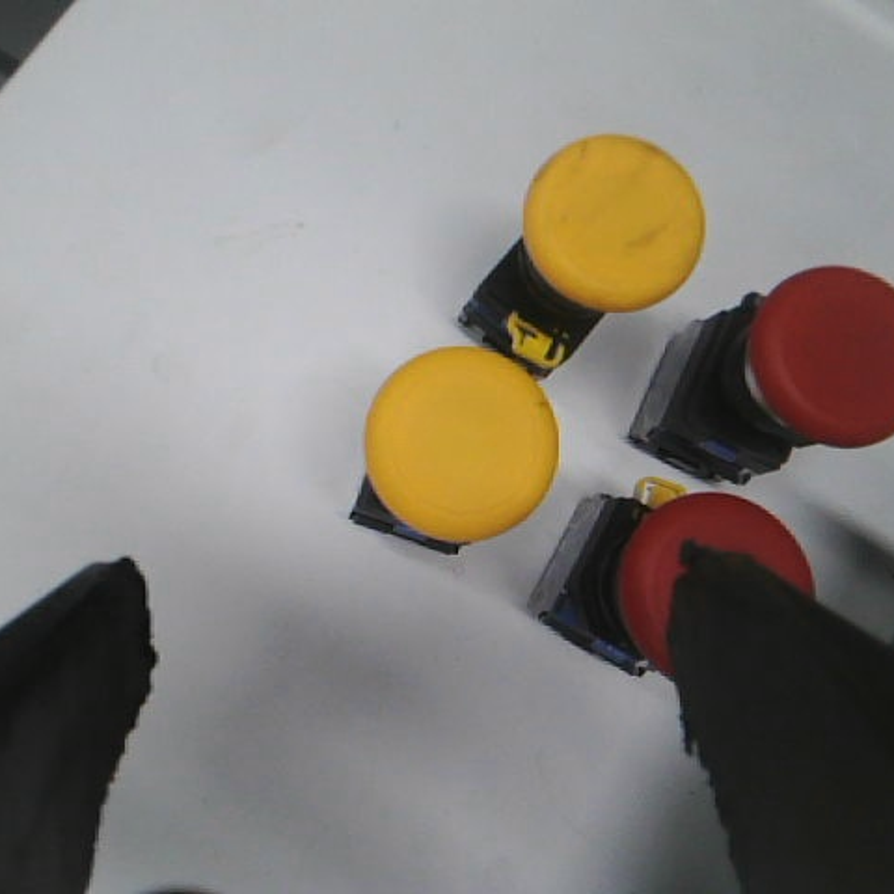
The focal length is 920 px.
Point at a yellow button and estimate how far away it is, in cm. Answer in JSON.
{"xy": [459, 423], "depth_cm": 17.7}
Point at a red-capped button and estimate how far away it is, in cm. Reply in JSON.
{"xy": [837, 345], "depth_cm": 18.9}
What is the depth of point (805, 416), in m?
0.187
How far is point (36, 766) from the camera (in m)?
0.082
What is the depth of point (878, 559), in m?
0.261
